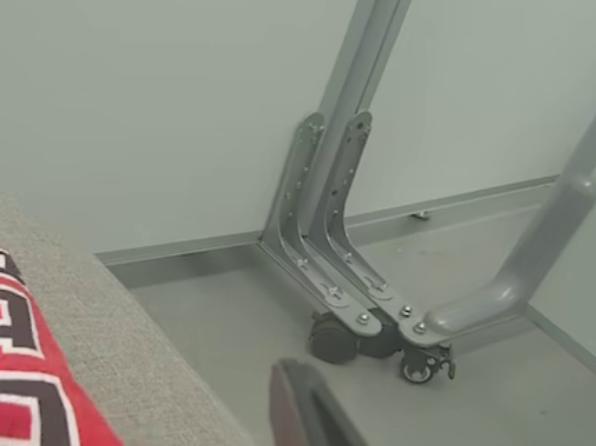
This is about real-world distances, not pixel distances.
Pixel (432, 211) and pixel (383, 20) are 41.8 centimeters apart.
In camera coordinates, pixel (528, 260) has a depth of 87.3 centimeters.
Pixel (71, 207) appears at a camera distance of 71.6 centimeters.
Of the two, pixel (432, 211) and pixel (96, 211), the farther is pixel (432, 211).
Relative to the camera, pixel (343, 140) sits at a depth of 85.9 centimeters.
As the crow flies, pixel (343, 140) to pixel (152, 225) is 24.6 centimeters.
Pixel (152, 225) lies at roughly 80.8 centimeters from the camera.
